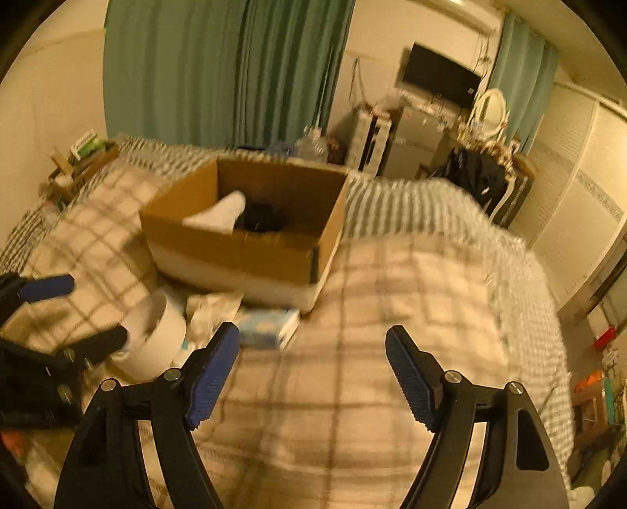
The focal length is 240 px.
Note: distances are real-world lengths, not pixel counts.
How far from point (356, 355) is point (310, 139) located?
1661 millimetres

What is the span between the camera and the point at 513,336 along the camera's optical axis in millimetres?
278

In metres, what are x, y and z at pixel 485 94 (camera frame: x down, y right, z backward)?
(-1.584, 1.626, -1.414)

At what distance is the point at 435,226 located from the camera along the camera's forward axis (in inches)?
13.54

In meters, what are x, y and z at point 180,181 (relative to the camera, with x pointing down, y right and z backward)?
(-0.109, -0.179, -0.276)

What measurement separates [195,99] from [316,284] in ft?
5.543

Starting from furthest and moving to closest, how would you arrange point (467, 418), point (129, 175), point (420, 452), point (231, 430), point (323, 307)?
point (129, 175), point (323, 307), point (231, 430), point (420, 452), point (467, 418)

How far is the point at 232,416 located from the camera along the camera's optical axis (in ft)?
0.504

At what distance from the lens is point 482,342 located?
203 mm

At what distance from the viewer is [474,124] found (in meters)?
1.607

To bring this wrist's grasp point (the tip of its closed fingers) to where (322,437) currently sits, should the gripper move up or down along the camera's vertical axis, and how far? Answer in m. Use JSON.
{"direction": "down", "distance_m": 0.079}

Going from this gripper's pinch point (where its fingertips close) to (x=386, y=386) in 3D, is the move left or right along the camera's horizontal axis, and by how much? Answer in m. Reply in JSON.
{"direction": "right", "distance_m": 0.053}

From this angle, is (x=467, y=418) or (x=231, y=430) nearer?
(x=467, y=418)

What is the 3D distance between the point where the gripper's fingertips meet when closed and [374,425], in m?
0.083

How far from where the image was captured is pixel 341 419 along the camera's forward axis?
138 millimetres

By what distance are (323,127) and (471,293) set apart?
7.187ft

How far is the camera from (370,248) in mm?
331

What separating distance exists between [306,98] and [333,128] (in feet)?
1.279

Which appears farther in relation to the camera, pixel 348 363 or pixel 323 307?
pixel 323 307

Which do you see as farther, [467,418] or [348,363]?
[348,363]

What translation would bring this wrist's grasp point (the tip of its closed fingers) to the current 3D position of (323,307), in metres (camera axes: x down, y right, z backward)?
(0.013, 0.010, -0.138)

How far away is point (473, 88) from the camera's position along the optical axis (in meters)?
1.417

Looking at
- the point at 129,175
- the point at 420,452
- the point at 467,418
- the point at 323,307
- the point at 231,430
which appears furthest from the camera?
the point at 129,175

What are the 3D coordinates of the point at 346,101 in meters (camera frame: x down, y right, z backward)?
(-1.448, 0.293, -1.812)

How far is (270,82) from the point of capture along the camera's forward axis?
173.9cm

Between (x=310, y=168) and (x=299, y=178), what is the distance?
23mm

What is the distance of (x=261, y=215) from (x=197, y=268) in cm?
14.1
